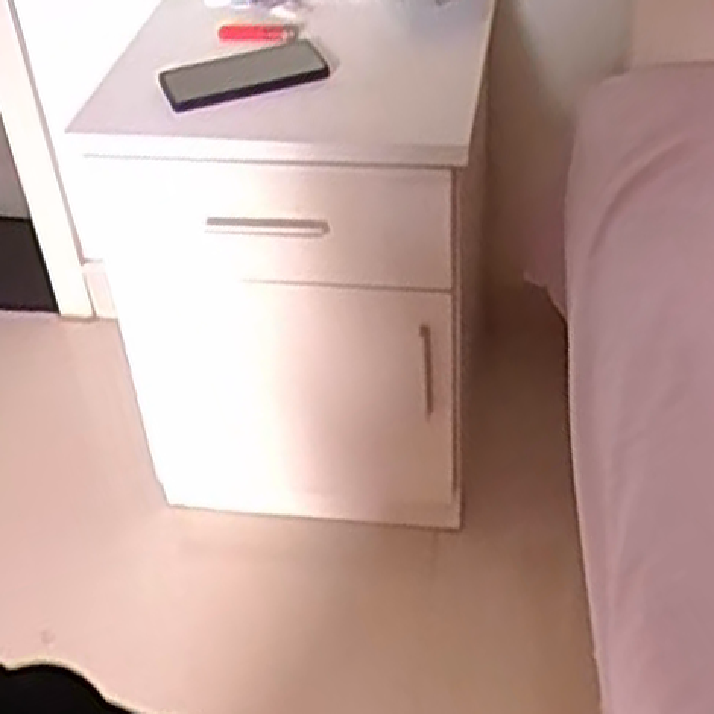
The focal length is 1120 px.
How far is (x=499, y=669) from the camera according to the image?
1.375m

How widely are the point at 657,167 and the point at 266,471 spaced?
0.601m

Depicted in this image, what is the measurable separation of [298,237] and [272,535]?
0.471 meters

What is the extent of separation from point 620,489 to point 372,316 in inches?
16.55

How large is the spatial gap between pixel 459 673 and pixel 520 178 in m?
0.645

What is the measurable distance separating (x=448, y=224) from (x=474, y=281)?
0.518m

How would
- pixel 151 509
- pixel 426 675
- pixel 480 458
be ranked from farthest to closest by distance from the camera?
1. pixel 480 458
2. pixel 151 509
3. pixel 426 675

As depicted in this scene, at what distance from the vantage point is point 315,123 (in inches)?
42.97

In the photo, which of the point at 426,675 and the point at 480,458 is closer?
the point at 426,675

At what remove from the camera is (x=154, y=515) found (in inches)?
57.45

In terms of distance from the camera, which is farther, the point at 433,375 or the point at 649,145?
the point at 433,375

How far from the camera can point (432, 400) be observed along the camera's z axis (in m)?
1.235

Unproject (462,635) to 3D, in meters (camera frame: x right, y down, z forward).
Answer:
(0.128, 0.338, 1.367)

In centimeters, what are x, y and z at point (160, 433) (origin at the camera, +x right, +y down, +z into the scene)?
(-24.7, 9.6, 140.8)

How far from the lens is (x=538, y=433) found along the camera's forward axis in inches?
66.26

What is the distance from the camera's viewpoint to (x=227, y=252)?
1124mm

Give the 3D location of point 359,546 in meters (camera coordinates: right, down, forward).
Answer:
(0.003, 0.233, 1.389)

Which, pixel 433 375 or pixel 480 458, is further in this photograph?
pixel 480 458

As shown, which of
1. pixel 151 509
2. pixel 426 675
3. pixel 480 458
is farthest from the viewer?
pixel 480 458

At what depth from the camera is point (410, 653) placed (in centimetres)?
131.7

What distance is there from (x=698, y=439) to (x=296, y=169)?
44.3 centimetres

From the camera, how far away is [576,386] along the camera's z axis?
931mm

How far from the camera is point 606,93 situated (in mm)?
1145
